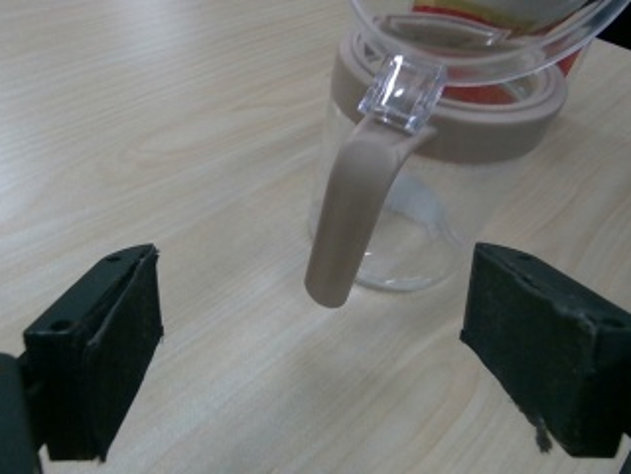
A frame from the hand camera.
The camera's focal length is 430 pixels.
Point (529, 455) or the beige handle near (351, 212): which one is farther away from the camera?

That's point (529, 455).

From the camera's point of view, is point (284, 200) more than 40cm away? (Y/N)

N.

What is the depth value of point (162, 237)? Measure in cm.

The depth is 20.4cm.

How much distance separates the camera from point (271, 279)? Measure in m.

That's 0.198m.

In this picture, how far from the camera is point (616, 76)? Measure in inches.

It's roughly 15.6in from the lens.

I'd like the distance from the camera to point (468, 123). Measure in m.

0.131m.

